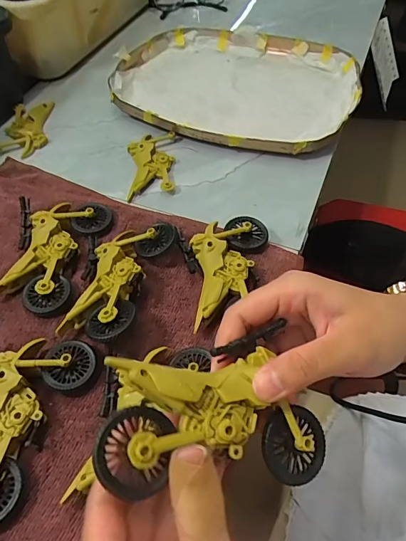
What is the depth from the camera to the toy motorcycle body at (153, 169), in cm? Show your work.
Opposite edges: (169, 132), (169, 192)
Physical size across the line of sight ≈ 6.4 cm
Size in pixels = 192 - 132 = 60 px
Focal length ≈ 400 px
Distance from the camera = focal length × physical size / size in pixels = 400 × 6.4 / 60 = 42.7 cm
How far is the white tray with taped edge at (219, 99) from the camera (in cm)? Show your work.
Opposite edges: (114, 69), (357, 105)
Physical size across the line of sight ≈ 31.6 cm
Size in pixels = √((357 - 114)² + (105 - 69)²) = 246 px
Distance from the camera = focal length × physical size / size in pixels = 400 × 31.6 / 246 = 51.4 cm
